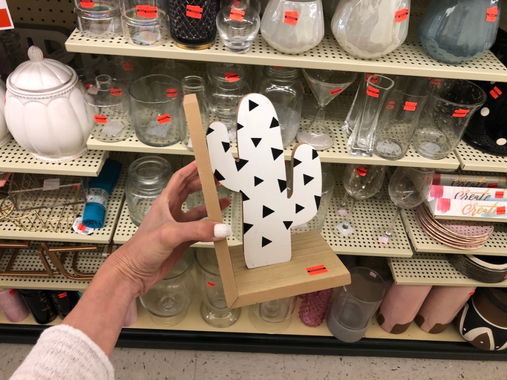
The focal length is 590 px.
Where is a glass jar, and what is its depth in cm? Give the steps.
Pixel: (283, 98)
Edge pixels: (277, 66), (290, 144)
Span in the image = √((290 - 277)² + (144 - 66)²) = 79 px
Actual span ≈ 17.7 cm
Depth = focal length · actual span / span in the image = 590 · 17.7 / 79 = 132.2 cm
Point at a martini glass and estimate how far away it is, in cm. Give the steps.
Pixel: (323, 97)
Edge pixels: (314, 147), (331, 70)
Span in the image = √((331 - 314)² + (147 - 70)²) = 79 px
Actual span ≈ 17.4 cm
Depth = focal length · actual span / span in the image = 590 · 17.4 / 79 = 129.9 cm
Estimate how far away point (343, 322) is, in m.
1.717
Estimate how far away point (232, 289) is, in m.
1.110
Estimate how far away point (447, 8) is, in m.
1.146
